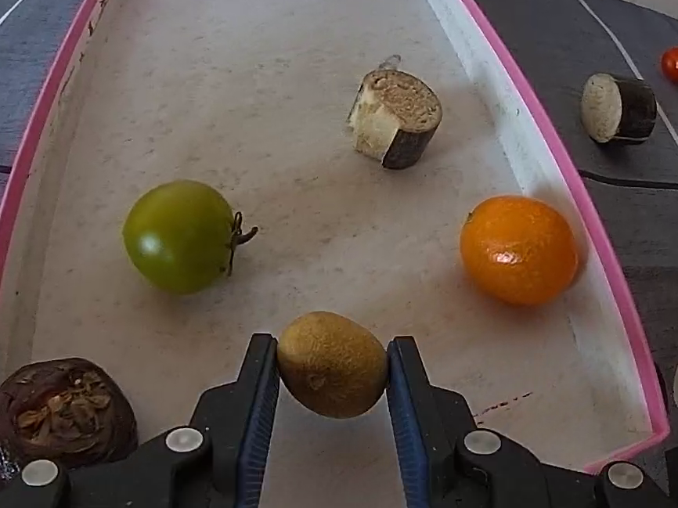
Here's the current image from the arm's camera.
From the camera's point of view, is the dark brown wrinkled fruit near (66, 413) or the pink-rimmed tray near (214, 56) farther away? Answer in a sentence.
Between the pink-rimmed tray near (214, 56) and the dark brown wrinkled fruit near (66, 413), the object deeper in the scene is the pink-rimmed tray.
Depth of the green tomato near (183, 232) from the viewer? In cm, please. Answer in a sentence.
Relative to the camera, the green tomato near (183, 232) sits at a depth of 12.7 centimetres.
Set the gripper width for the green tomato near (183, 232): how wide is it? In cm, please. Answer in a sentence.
From the image, the width of the green tomato near (183, 232) is estimated at 3.2 centimetres.
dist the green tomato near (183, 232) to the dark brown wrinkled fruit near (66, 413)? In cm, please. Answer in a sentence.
The real-world distance between the green tomato near (183, 232) and the dark brown wrinkled fruit near (66, 413) is approximately 5.8 centimetres.
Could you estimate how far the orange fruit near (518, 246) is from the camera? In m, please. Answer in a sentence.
The orange fruit near (518, 246) has a depth from the camera of 0.135 metres.
